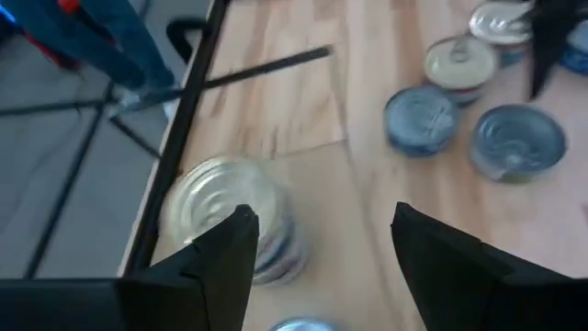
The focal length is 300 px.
Q: What camera-frame translation would place the top tin at (456, 70) exactly where the blue tin at (574, 60) is (left/right, up/down, forward/back)? (in centimeters) Use signs: + is right and up and forward.
A: (+14.6, +1.3, +0.2)
Q: in the frame, does the blue-labelled tin at (421, 113) sit left or right of the blue tin at (574, 60)?
A: left
Q: The blue-labelled tin at (421, 113) won't move. To reach it, does the blue tin at (574, 60) go up or down in the image?
A: down
Q: Does the blue-labelled tin at (421, 113) measure less than 4 cm in width?
A: No
